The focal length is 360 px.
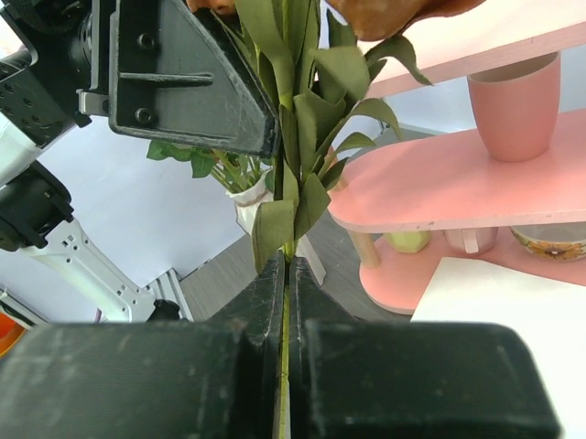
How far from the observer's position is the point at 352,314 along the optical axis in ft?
1.896

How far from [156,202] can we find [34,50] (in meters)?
0.632

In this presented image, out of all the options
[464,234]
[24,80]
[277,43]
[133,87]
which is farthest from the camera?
[464,234]

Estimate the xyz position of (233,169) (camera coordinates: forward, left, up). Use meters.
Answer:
(0.500, 0.085, 0.069)

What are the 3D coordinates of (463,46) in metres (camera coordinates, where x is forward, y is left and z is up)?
(0.279, -0.133, 0.136)

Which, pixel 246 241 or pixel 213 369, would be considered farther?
pixel 246 241

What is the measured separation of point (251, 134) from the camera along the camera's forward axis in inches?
4.69

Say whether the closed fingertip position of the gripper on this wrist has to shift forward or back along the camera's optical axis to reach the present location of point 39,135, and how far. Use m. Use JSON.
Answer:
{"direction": "forward", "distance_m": 0.133}

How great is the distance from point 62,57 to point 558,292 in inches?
21.82

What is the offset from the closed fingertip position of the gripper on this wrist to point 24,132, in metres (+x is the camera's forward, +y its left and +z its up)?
(0.135, 0.214, 0.088)

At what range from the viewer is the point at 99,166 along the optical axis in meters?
0.756

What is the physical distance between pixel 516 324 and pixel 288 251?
0.421 m

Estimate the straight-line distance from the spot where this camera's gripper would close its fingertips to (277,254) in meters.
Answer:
0.013

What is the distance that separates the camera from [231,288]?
758mm

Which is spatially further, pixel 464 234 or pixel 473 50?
pixel 464 234

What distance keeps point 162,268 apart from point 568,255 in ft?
2.720

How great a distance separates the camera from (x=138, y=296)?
55.6cm

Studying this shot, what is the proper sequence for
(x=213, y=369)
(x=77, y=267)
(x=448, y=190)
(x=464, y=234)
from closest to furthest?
(x=213, y=369) → (x=448, y=190) → (x=464, y=234) → (x=77, y=267)

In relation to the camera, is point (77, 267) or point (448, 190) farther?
point (77, 267)

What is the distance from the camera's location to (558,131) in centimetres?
40.1

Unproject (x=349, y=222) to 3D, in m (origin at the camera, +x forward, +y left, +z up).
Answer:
(0.443, -0.068, -0.004)

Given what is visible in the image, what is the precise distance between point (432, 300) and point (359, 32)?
1.497 ft

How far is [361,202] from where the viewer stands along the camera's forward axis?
1.518 ft

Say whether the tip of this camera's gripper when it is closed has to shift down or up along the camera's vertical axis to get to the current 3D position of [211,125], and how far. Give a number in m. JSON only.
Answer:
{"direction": "up", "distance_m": 0.052}

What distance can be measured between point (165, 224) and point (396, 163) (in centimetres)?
59.9

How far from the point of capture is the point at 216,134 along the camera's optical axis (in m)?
0.129

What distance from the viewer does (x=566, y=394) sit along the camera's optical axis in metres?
0.373
